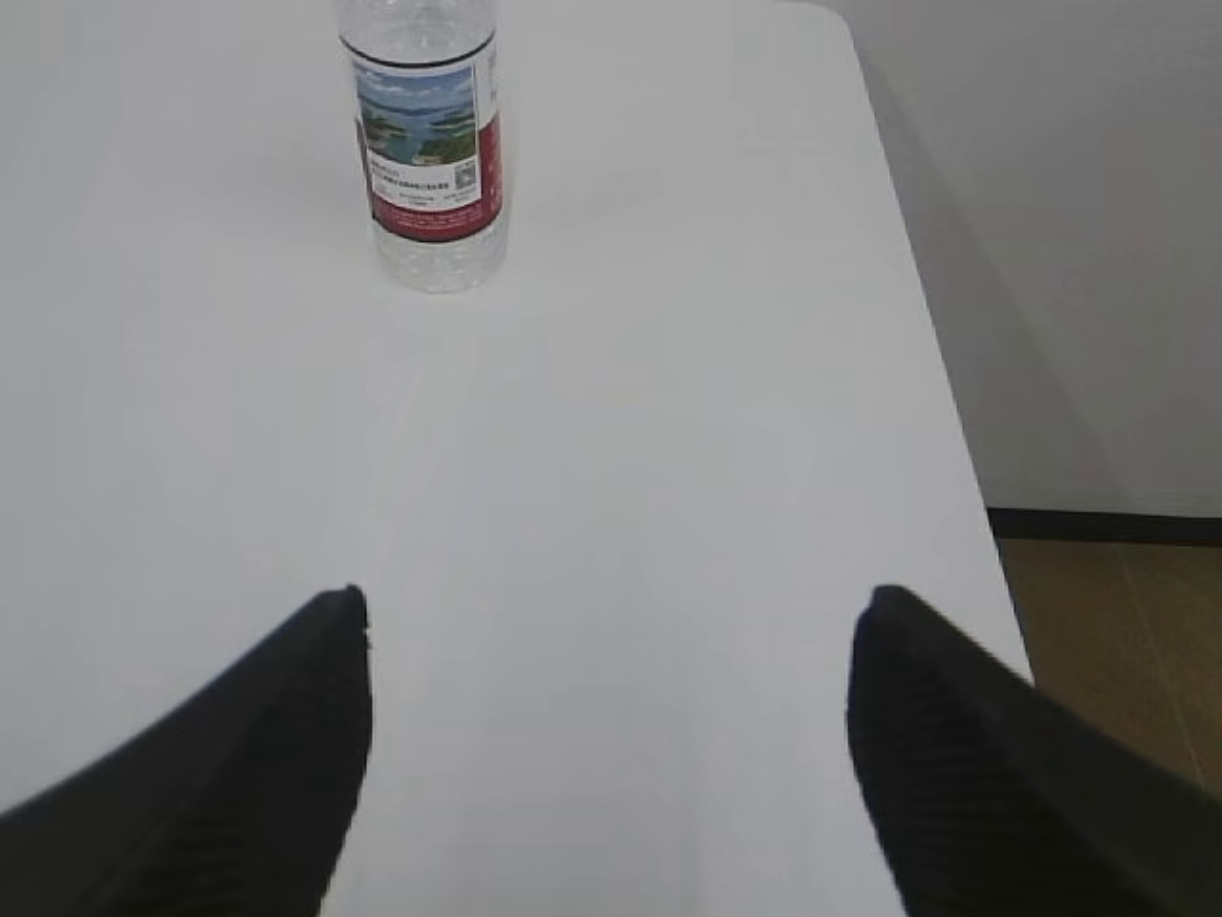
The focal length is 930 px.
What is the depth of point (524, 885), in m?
0.306
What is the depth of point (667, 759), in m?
0.334
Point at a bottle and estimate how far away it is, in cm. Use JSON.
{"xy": [426, 144], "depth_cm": 39.3}
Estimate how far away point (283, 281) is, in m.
0.463
